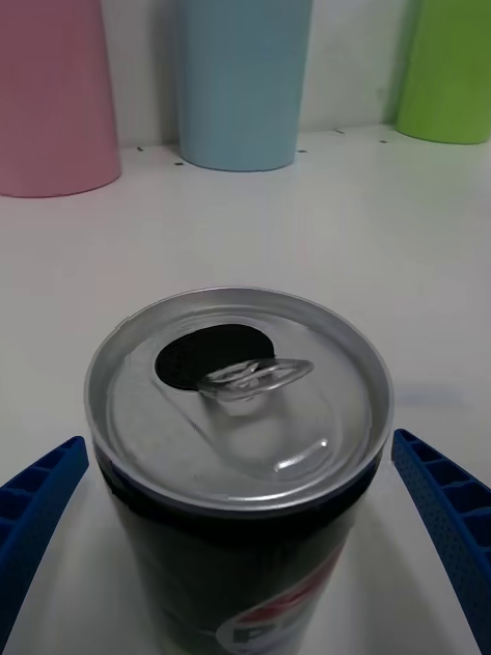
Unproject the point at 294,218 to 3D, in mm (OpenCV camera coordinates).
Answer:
(46, -102, 382)

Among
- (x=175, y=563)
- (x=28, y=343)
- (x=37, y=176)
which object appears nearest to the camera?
(x=175, y=563)

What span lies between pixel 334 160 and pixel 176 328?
0.524 meters

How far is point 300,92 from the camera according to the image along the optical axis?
476mm

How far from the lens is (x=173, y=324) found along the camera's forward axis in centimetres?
8.6

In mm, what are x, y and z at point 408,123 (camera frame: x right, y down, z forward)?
(263, -330, 657)

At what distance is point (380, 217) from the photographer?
0.389 metres

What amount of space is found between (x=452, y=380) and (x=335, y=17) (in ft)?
1.963

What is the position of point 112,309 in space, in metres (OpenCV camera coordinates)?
(-0.083, -0.011, 0.255)

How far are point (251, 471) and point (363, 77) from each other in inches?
29.64

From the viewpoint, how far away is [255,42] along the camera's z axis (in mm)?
407

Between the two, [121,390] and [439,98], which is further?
[439,98]

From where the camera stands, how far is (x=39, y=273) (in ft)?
0.954

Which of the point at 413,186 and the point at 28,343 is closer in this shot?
the point at 28,343

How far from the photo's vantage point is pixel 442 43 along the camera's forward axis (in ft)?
1.890

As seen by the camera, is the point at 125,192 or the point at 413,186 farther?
the point at 413,186

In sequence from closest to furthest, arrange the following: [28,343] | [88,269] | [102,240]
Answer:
[28,343] → [88,269] → [102,240]

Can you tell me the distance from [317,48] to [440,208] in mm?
351

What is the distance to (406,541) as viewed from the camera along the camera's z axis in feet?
0.485

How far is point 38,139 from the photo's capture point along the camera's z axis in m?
0.372

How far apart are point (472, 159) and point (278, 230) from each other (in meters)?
0.386

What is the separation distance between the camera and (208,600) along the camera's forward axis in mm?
71

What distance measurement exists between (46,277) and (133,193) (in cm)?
17.3
